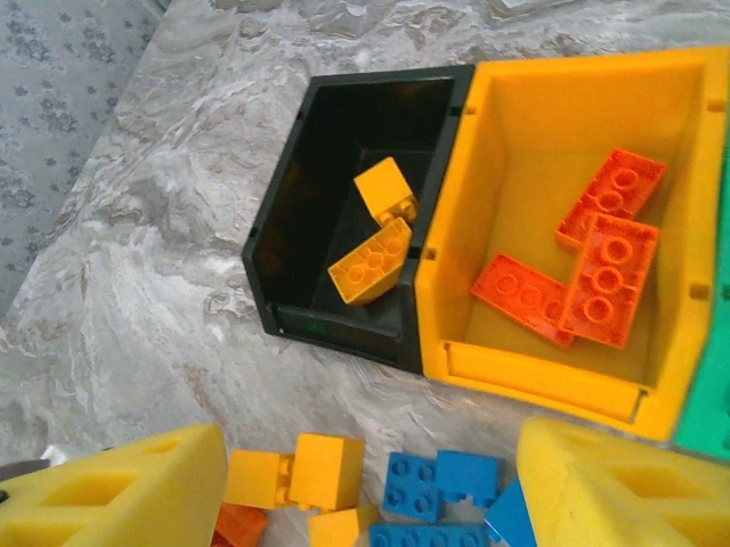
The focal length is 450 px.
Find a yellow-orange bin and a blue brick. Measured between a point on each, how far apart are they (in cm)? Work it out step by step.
Yellow-orange bin: at (543, 120), depth ≈ 27.2 cm
Blue brick: at (412, 496), depth ≈ 24.6 cm
Difference in the image plane ≈ 23.3 cm
Depth difference = 27.2 − 24.6 = 2.6 cm
Distance = √(difference in the image plane² + depth difference²) = √(23.3² + 2.6²) = 23.4 cm
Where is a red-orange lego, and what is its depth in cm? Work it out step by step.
Pixel: (617, 253)
Edge pixels: (590, 339), (626, 220)
Apparent span = √((626 − 590)² + (339 − 220)²) = 124 px
Physical span ≈ 6.3 cm
Distance from the camera = focal length × physical span / apparent span = 450 × 6.3 / 124 = 22.9 cm
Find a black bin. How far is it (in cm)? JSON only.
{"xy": [356, 120], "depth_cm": 33.4}
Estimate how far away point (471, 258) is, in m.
0.266
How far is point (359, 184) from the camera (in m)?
0.321
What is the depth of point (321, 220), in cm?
33.6
